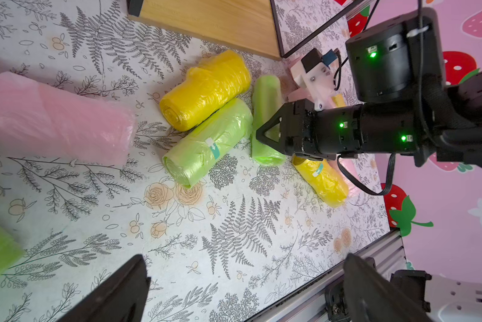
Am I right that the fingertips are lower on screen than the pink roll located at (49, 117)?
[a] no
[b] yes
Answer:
[b]
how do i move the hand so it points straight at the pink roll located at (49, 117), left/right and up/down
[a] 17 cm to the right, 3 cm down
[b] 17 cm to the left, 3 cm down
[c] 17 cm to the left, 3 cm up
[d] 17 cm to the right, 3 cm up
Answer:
[c]
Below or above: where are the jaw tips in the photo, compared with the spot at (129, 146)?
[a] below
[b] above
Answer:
[a]
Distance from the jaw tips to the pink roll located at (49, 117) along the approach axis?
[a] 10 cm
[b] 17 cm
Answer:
[a]
